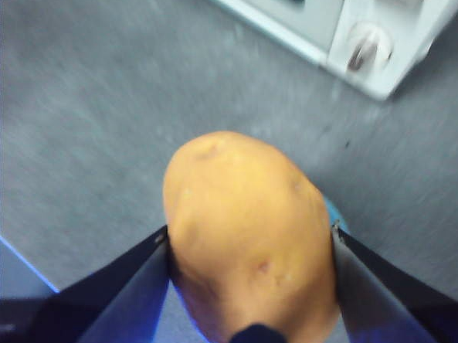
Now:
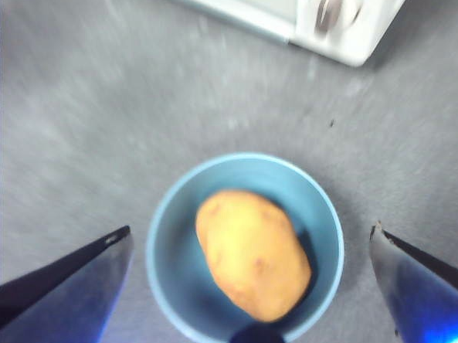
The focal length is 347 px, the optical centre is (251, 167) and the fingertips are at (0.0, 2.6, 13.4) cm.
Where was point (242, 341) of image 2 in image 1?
[244, 342]
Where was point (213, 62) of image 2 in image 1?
[244, 70]
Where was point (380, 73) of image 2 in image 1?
[398, 103]
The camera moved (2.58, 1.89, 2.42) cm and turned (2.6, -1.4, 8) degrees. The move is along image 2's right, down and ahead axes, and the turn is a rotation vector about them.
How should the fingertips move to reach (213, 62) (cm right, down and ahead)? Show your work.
Match in image 1: (244, 70)
Lens distortion: small
Corrected for the turn = (244, 70) rotated by (-2.6, 1.4, -8) degrees = (240, 88)
Shift in x = 240 - 213 = 27 px
Pixels from centre = 240 - 251 = -11 px
Depth = (focal length * move right - pixels from centre * move ahead) / shift = (347 * 2.58 - (-11) * 2.42) / 27 = (895.26 - (-26.62)) / 27 = 921.88 / 27 = 34.1 cm
Right of the camera = (x - centre x) * depth / focal length = (213 - 251) * 34.1 / 347 = -3.7 cm
Down from the camera = (y - centre y) * depth / focal length = (62 - 167) * 34.1 / 347 = -10.3 cm
From the fingertips = (right, down, depth) - fingertips = (-3.7, -10.3, 34.1) - (0.0, 2.6, 13.4) = (-3.7, -12.9, 20.7) cm
Between the fingers? no
